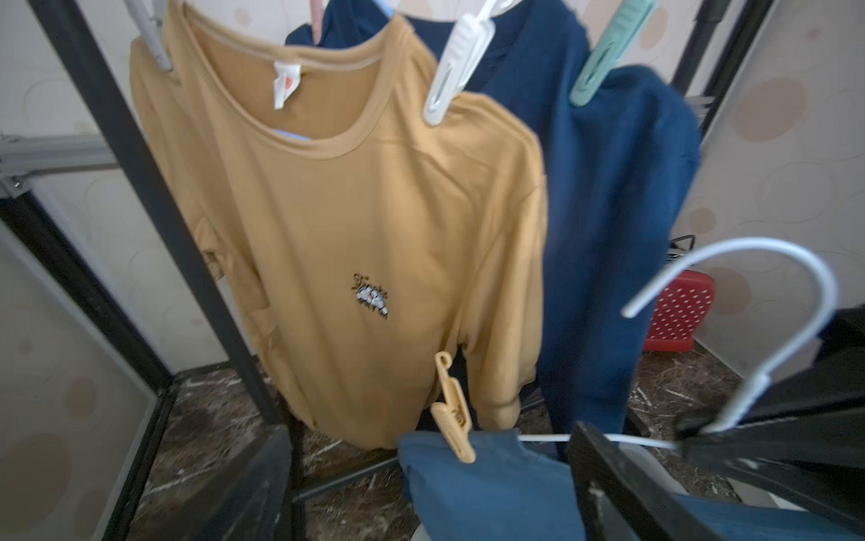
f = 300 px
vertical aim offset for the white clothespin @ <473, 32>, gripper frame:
up: 0.119 metres
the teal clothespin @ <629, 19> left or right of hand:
right
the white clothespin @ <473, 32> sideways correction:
right: 0.022 metres
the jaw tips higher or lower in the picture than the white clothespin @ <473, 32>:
lower
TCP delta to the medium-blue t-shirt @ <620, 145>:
right: 0.120 metres, up: 0.068 metres, forward: 0.141 metres
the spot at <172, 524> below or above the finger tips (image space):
below
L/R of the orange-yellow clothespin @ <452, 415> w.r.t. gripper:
right
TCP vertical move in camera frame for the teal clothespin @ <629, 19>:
up
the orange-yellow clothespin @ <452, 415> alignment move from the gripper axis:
right: 0.015 metres, down: 0.088 metres
